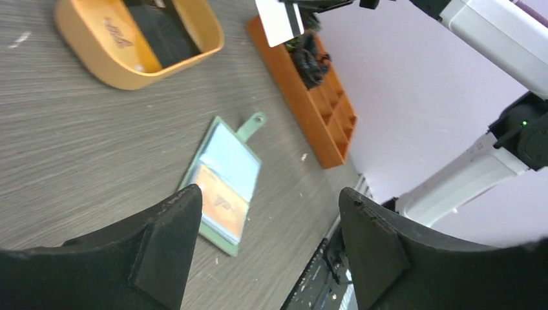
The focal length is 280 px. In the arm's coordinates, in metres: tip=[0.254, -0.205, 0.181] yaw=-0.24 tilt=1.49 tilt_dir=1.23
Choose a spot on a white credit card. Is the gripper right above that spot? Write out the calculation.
White credit card: pixel (280, 14)
Spot straight below the gripper: (117, 243)
Error right in the picture ≈ 0.016 m
Error up in the picture ≈ 0.188 m
Picture right, in the arm's axes = (cos(yaw), sin(yaw)) = (cos(-0.24), sin(-0.24)) = (0.971, -0.238)
Picture up, in the arm's axes = (-sin(yaw), cos(yaw)) = (0.238, 0.971)
Move = error right × picture right + error up × picture up = 0.016 × (0.971, -0.238) + 0.188 × (0.238, 0.971) = (0.060, 0.179) m
Goal = tip + move = (0.254, -0.205) + (0.060, 0.179) = (0.314, -0.026) m
Distance to move = √(0.060² + 0.179²) = 0.189 m
Lined up (within 0.02 m)? 0.189 ≥ 0.02, so no
